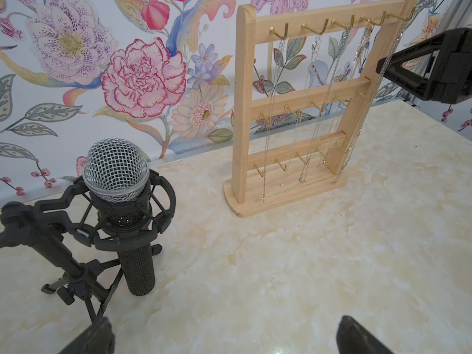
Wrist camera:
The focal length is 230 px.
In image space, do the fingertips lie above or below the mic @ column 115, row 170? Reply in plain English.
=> The fingertips appear below the mic @ column 115, row 170 in the image.
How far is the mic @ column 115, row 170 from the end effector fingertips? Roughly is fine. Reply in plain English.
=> The distance from the fingertips to the mic @ column 115, row 170 is 14cm.
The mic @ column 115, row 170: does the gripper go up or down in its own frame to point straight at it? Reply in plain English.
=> In the gripper's own frame, the vertical direction toward the mic @ column 115, row 170 is up.
